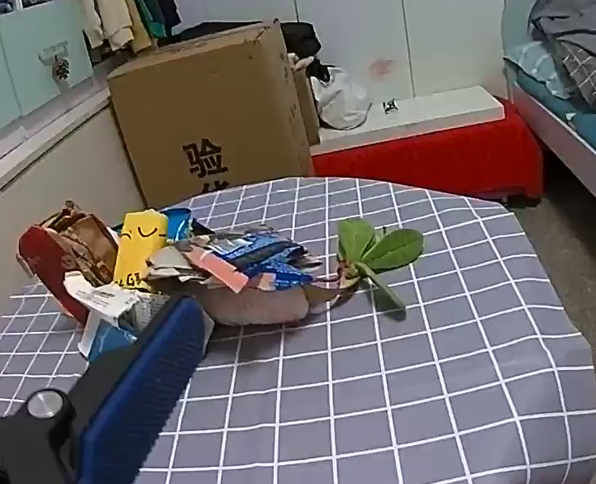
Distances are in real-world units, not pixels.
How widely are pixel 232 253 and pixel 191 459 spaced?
0.156 m

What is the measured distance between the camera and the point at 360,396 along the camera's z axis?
342 mm

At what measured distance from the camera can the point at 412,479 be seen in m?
0.274

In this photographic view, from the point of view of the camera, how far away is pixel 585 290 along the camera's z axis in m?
1.284

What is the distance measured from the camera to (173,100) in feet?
4.059

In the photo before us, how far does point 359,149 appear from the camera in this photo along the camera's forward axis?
1639mm

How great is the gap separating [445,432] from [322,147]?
4.757ft

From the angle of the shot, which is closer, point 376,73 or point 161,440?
point 161,440

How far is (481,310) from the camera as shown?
0.376 metres

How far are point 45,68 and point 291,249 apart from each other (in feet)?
3.436

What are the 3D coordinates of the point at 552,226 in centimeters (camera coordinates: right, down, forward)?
(86.1, -3.3, 158.4)

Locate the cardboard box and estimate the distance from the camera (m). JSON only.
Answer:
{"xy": [207, 104], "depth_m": 1.234}

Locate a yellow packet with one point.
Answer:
(140, 252)

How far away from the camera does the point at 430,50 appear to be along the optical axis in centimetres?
178.3

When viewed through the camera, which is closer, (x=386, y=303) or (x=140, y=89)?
(x=386, y=303)

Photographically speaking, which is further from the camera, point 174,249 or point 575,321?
point 575,321

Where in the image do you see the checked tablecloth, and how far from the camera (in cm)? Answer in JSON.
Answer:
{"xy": [340, 392], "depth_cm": 35.0}

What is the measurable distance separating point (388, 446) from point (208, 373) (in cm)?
16.1

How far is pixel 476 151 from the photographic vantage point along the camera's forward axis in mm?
1605

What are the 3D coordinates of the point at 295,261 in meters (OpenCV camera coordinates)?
(-0.002, 0.016, 0.409)
